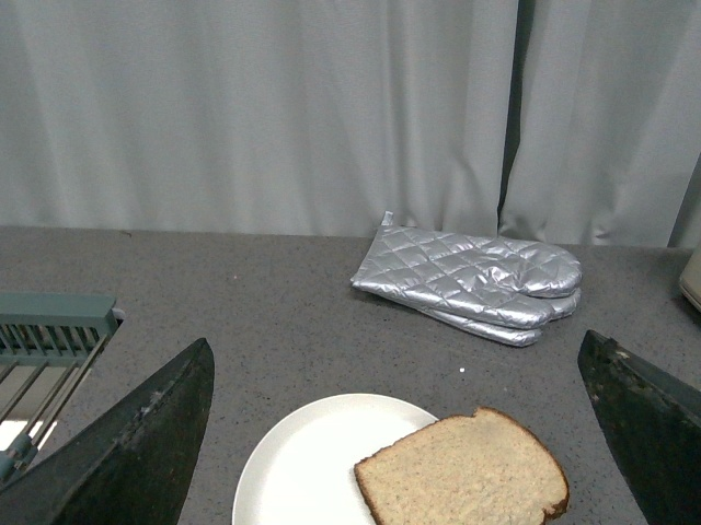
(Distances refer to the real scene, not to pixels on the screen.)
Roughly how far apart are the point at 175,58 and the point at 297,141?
17.5cm

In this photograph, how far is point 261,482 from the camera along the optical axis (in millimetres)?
333

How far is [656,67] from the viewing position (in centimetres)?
52.3

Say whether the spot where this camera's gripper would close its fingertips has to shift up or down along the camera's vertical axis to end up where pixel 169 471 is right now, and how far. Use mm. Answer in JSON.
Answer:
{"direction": "down", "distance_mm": 18}

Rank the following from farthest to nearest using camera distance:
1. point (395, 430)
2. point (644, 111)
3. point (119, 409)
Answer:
point (644, 111)
point (395, 430)
point (119, 409)

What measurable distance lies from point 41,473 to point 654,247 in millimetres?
787

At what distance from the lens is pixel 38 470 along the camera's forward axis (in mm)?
62

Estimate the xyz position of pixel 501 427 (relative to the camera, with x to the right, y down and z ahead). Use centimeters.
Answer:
(12.1, 12.7, 34.9)

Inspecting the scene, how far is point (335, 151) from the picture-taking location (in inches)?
22.95

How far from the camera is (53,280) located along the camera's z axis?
21.71 inches

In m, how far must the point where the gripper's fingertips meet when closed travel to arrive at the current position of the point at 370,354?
0.364

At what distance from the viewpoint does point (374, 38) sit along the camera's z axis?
0.509 meters

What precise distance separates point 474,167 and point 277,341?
0.340 metres

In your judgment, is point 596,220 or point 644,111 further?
point 596,220

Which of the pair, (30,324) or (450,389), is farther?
(30,324)

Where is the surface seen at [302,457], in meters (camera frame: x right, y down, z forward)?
(-0.039, 0.155, 0.357)

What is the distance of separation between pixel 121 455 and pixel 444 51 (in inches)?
21.79

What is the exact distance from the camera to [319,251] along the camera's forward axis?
0.620m

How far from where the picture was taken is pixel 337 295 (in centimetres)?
53.6

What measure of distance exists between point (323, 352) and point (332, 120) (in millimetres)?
297

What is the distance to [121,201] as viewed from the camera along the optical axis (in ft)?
2.095

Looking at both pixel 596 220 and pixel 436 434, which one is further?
pixel 596 220

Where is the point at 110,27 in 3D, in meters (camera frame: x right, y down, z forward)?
(-0.284, -0.285, 0.511)

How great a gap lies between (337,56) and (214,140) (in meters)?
0.197

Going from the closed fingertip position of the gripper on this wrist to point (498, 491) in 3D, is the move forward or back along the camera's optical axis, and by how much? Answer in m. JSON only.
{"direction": "forward", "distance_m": 0.207}

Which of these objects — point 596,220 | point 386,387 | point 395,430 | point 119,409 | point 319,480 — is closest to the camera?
point 119,409

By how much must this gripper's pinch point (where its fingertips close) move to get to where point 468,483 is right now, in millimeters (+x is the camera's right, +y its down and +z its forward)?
(76, 138, 214)
